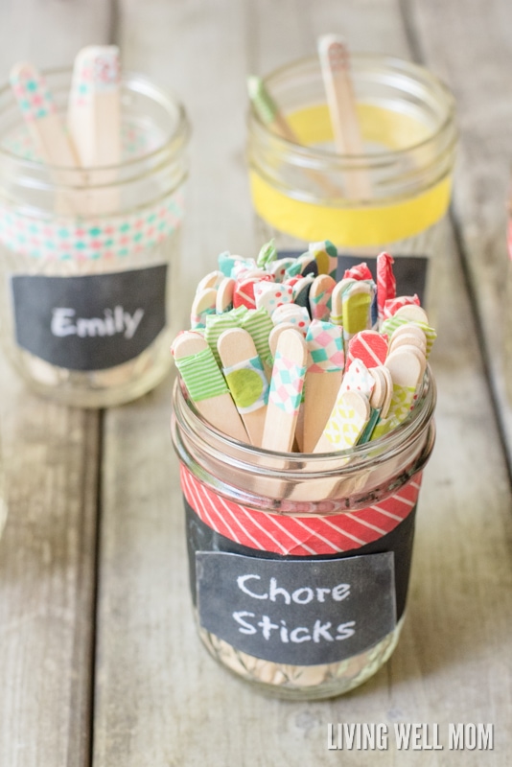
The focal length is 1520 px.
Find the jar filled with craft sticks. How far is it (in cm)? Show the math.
Pixel: (302, 465)
Edges: (298, 695), (306, 258)
Span in the image = sqrt((306 - 298)**2 + (695 - 258)**2) = 437 px
Actual span ~ 12.4 cm
Distance = focal length * actual span / span in the image = 1520 * 12.4 / 437 = 43.1 cm
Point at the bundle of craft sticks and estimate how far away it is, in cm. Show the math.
Pixel: (302, 350)
Edges: (174, 344), (427, 358)
Span in the image = sqrt((427 - 174)**2 + (358 - 344)**2) = 253 px
Actual span ~ 7.0 cm
Distance = focal length * actual span / span in the image = 1520 * 7.0 / 253 = 42.1 cm
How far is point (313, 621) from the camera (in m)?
0.45
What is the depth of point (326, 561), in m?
0.44
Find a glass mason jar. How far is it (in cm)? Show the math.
Pixel: (301, 549)
Edges: (295, 696), (304, 454)
Span in the image = sqrt((304 - 295)**2 + (696 - 454)**2) = 242 px
Actual span ~ 7.1 cm
Distance = focal length * actual span / span in the image = 1520 * 7.1 / 242 = 44.6 cm
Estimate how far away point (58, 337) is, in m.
0.57
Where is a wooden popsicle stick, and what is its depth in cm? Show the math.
Pixel: (98, 122)
Edges: (94, 45), (102, 212)
Span in the image = sqrt((102 - 94)**2 + (212 - 45)**2) = 167 px
Actual span ~ 6.1 cm
Distance = focal length * actual span / span in the image = 1520 * 6.1 / 167 = 55.5 cm
